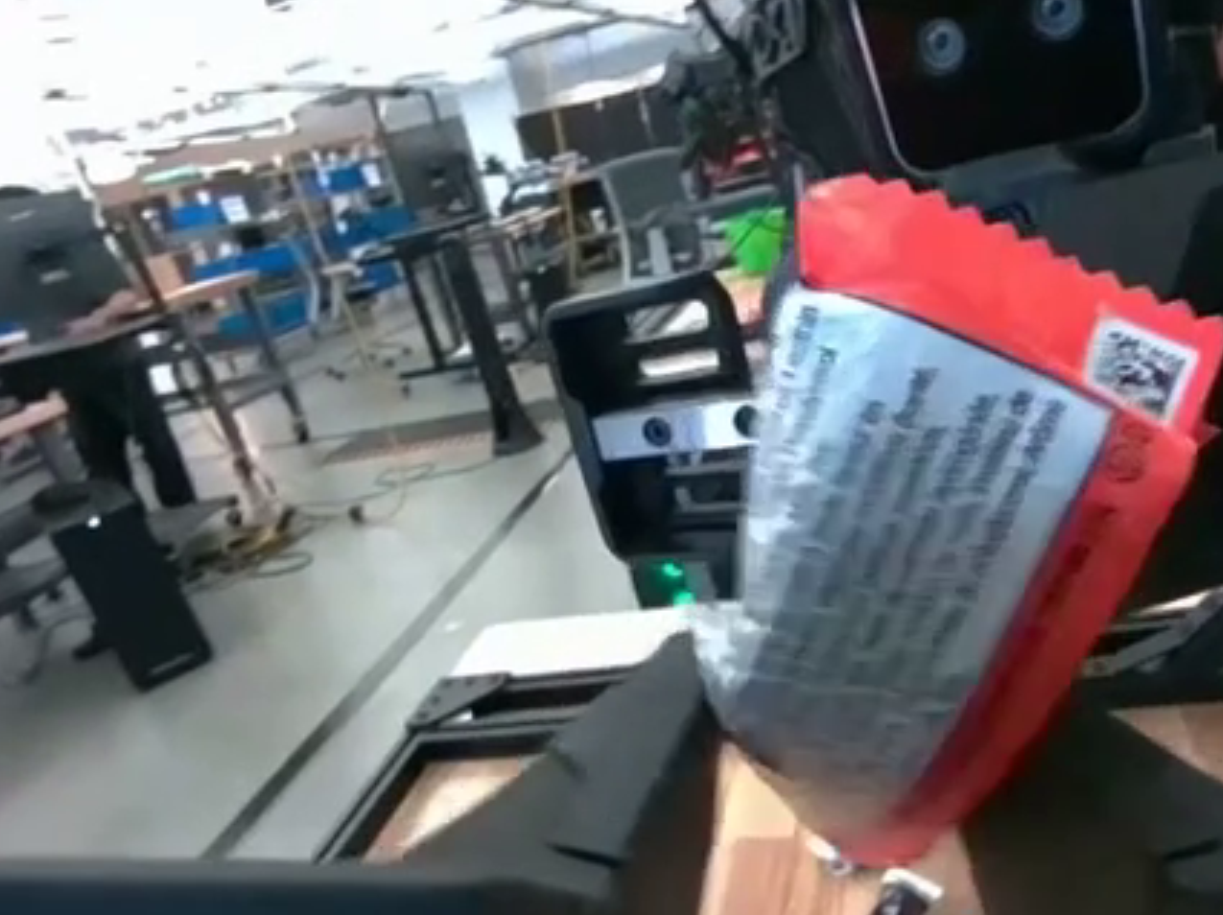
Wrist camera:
Q: How wide is the wrapper at (x=988, y=384), for grasping purposes in centimeters?
A: approximately 3.0 centimeters
Q: How much length does the wrapper at (x=988, y=384) have in centimeters?
A: approximately 5.2 centimeters
